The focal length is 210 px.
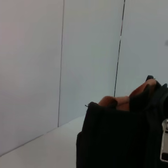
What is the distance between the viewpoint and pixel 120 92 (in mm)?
947

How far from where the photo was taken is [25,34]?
0.457 m

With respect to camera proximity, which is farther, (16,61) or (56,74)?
(56,74)

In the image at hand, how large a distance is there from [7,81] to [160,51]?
618 mm

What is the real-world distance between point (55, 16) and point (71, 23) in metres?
0.072

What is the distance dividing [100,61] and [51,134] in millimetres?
331

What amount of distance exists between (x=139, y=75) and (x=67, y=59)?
0.406 m

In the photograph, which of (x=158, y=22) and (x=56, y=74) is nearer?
(x=56, y=74)

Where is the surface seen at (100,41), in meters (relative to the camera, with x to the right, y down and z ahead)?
(0.060, -0.151, 0.755)

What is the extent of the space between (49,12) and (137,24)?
1.538 ft

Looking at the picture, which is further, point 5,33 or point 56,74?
point 56,74

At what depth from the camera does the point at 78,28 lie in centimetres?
62.0

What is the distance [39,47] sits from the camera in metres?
0.497

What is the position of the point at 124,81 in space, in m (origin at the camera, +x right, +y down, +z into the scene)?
(0.176, -0.013, 0.933)

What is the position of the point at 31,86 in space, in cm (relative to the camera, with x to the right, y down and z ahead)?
(-12.1, 0.6, 50.0)

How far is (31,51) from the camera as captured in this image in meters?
0.481

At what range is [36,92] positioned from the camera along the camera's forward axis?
515 millimetres

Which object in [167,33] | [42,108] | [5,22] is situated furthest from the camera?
[167,33]

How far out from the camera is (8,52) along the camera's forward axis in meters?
0.428

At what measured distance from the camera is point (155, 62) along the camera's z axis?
0.853 m

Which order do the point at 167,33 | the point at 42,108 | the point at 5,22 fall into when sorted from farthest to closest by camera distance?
the point at 167,33 > the point at 42,108 > the point at 5,22

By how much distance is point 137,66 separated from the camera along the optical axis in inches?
35.16

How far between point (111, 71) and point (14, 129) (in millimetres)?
508
